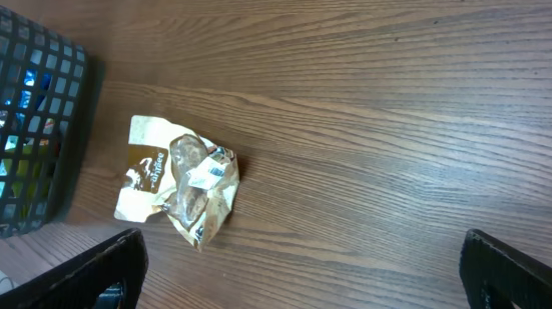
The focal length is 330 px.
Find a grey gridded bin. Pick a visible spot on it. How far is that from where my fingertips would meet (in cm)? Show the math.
Where the fingertips would meet: pixel (300, 246), depth ~ 9.5 cm
Grey gridded bin: pixel (36, 64), depth ~ 52.4 cm
Ahead = object depth - fingertip depth = 52.4 - 9.5 = 42.9 cm
Right of the fingertips ~ -43.2 cm
Down from the fingertips ~ -13.8 cm
Total distance = sqrt(ahead**2 + right**2 + down**2) = sqrt(42.9**2 + (-43.2)**2 + (-13.8)**2) = 62.4 cm
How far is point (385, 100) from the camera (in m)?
0.375
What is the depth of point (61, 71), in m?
0.560
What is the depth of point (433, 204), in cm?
33.2
